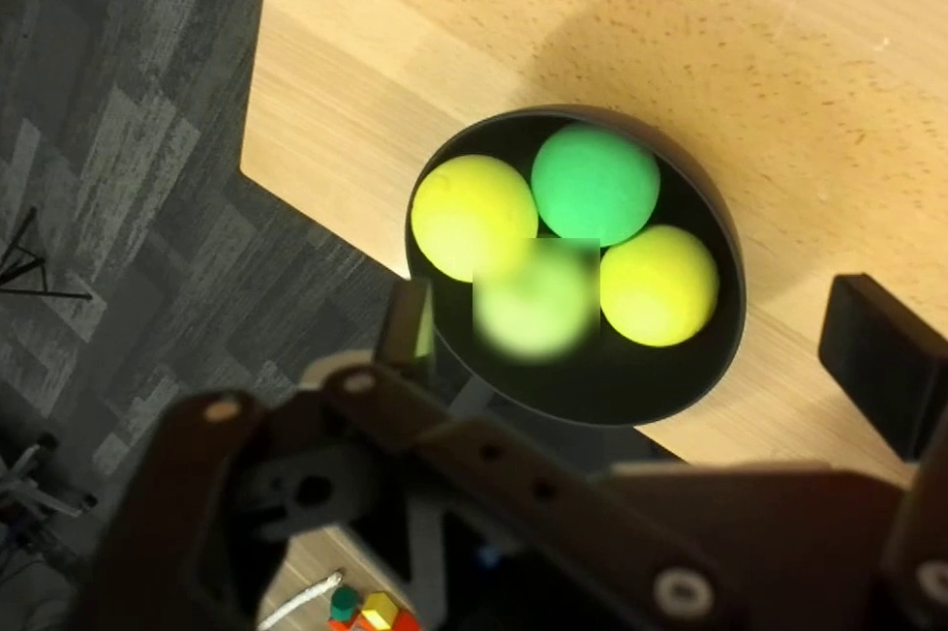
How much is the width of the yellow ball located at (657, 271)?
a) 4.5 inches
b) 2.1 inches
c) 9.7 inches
b) 2.1 inches
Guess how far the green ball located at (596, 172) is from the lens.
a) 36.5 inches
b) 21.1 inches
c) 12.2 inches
c) 12.2 inches
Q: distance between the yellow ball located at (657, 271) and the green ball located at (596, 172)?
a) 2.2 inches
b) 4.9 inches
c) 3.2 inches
a) 2.2 inches
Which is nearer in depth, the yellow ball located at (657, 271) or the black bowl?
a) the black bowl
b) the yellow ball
b) the yellow ball
